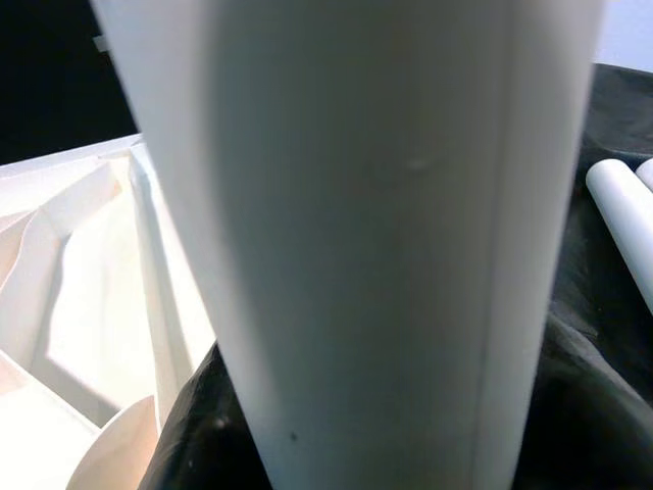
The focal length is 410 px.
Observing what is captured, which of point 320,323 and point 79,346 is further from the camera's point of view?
point 79,346

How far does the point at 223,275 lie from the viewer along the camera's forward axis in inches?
2.57

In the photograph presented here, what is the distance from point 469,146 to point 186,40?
0.141ft

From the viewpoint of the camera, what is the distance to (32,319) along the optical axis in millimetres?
229

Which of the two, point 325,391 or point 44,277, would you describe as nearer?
point 325,391

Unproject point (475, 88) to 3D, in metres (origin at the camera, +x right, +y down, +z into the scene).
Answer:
(0.021, -0.021, 0.058)

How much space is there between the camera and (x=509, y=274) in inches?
2.89

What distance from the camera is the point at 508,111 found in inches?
3.97

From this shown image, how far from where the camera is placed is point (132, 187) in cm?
34.2

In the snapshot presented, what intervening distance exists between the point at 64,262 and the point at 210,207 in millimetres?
261

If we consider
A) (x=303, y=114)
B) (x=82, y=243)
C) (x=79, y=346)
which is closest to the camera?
(x=303, y=114)

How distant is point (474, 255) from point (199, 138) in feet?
0.149

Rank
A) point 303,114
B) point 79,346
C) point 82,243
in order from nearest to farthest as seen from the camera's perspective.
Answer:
point 303,114 → point 79,346 → point 82,243

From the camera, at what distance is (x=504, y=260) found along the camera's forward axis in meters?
0.073

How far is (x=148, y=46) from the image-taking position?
0.240 feet

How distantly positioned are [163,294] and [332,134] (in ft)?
0.663

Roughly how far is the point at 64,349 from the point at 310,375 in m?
0.188

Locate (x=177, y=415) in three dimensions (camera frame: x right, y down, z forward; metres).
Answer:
(-0.024, 0.028, 0.065)

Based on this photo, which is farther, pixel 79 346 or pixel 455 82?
pixel 79 346

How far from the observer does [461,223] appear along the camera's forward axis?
61 millimetres

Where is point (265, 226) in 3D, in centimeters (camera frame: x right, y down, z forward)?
(-0.8, -0.2, 5.8)

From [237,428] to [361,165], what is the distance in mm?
44

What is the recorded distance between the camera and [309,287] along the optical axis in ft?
0.191
